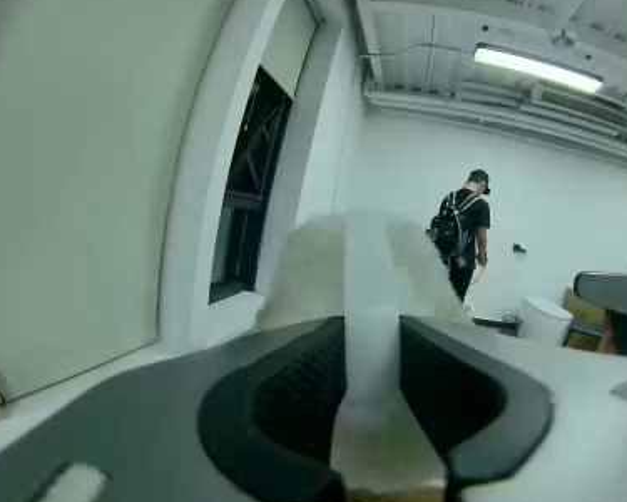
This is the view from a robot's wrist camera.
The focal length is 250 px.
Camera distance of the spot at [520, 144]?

Roughly 223.2 centimeters

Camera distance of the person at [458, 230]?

Roughly 171.8 centimeters

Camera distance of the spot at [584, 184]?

Roughly 198.8 centimeters

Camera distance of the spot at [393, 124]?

Roughly 271.9 centimeters

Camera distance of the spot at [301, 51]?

Roughly 149.4 centimeters

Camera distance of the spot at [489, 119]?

Roughly 210.0 centimeters

